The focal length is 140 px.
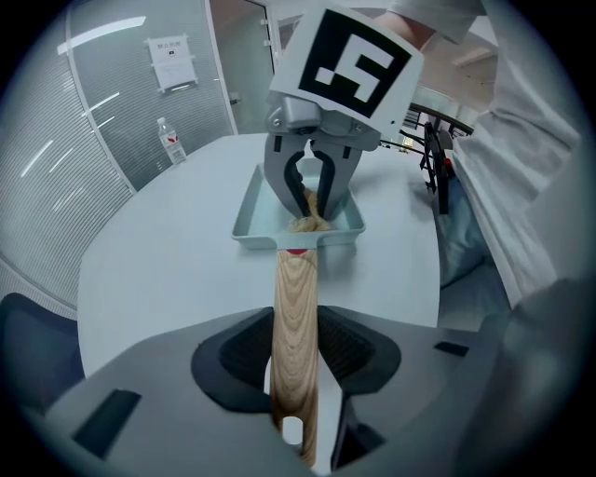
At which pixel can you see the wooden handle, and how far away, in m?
(296, 306), 0.098 m

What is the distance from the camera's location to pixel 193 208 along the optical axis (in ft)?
0.844

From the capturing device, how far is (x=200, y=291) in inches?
6.03

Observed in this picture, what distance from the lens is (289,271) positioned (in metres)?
0.115

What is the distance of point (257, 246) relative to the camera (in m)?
0.177

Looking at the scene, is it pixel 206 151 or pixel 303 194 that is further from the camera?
pixel 206 151

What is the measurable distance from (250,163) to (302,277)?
35.7 cm

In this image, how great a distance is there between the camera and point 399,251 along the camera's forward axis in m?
0.168

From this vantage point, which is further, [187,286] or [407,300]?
[187,286]

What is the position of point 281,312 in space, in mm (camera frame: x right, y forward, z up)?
(-10, 97, -55)

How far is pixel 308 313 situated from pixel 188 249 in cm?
21.1

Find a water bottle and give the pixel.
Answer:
(171, 142)

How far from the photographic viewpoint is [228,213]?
0.235 metres

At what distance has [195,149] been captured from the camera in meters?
0.863

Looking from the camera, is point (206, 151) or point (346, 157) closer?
point (346, 157)

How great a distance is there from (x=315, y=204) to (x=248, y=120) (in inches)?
82.87

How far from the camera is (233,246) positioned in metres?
0.193

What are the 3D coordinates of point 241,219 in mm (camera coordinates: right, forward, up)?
(-75, 186, 27)

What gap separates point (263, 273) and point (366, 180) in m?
0.273
